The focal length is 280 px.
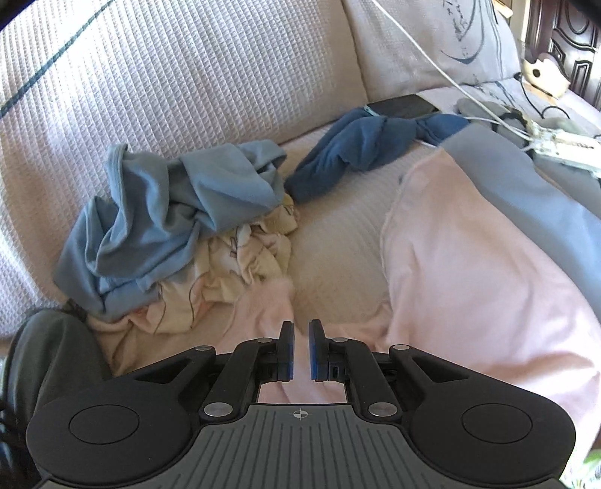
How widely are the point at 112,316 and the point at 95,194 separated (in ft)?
0.460

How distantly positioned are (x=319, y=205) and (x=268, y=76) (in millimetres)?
195

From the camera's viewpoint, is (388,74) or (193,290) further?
(388,74)

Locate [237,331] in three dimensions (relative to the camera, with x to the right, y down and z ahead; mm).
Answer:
(-65, 70, 268)

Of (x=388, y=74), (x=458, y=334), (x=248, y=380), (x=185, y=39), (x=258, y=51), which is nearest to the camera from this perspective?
(x=248, y=380)

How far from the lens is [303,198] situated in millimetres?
338

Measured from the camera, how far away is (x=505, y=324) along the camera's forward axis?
0.600 ft

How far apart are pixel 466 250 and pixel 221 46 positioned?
36.8 centimetres

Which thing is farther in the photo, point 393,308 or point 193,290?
point 193,290

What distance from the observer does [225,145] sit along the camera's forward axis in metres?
0.275

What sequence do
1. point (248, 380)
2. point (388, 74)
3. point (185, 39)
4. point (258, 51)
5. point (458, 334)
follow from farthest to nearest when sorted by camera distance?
point (388, 74), point (258, 51), point (185, 39), point (458, 334), point (248, 380)

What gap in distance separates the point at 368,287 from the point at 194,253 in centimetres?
17.5

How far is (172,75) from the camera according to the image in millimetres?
257

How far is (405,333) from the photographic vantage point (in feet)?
0.750

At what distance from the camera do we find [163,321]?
26.4 centimetres

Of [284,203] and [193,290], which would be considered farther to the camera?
[284,203]

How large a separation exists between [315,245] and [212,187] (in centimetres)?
12.9

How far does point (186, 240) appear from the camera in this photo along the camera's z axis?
254 mm

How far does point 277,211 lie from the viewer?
30.7cm

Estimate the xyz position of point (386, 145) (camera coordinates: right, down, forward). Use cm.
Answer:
(11.5, -15.9, 35.3)

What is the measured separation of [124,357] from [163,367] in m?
0.264

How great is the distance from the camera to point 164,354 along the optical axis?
26.1 centimetres

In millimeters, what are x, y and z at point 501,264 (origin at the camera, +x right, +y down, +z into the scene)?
(168, 3, 195)
